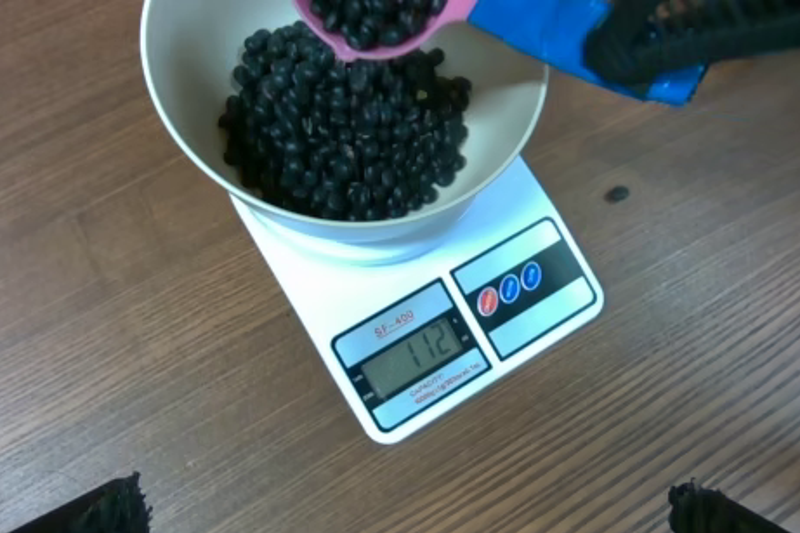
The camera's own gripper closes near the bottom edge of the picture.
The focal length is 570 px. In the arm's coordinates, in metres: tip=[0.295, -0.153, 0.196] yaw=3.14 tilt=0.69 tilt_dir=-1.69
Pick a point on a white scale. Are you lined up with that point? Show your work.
White scale: at (429, 322)
Going straight down, the gripper lands at: (379, 467)
Error right in the image ≈ 0.024 m
Error up in the image ≈ 0.074 m
Image right, in the arm's axes = (cos(yaw), sin(yaw)) = (cos(3.14), sin(3.14)) = (-1.000, 0.002)
Image up, in the arm's axes = (-sin(yaw), cos(yaw)) = (-0.002, -1.000)
Move = error right * image right + error up * image up = 0.024 * (-1.000, 0.002) + 0.074 * (-0.002, -1.000) = (-0.024, -0.074) m
New position = tip + move = (0.295, -0.153) + (-0.024, -0.074) = (0.271, -0.227) m
Distance to move = sqrt((-0.024)^2 + (-0.074)^2) = 0.078 m
Lined up (within 0.02 m)? 0.078 >= 0.02, so no
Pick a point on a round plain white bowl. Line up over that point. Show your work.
Round plain white bowl: at (195, 28)
Going straight down, the gripper lands at: (379, 467)
Error right in the image ≈ -0.089 m
Error up in the image ≈ 0.193 m
Image right, in the arm's axes = (cos(yaw), sin(yaw)) = (cos(3.14), sin(3.14)) = (-1.000, 0.002)
Image up, in the arm's axes = (-sin(yaw), cos(yaw)) = (-0.002, -1.000)
Move = error right * image right + error up * image up = -0.089 * (-1.000, 0.002) + 0.193 * (-0.002, -1.000) = (0.089, -0.193) m
New position = tip + move = (0.295, -0.153) + (0.089, -0.193) = (0.384, -0.346) m
Distance to move = sqrt(0.089^2 + (-0.193)^2) = 0.213 m
Lined up before moving (within 0.02 m)? 0.213 >= 0.02, so no
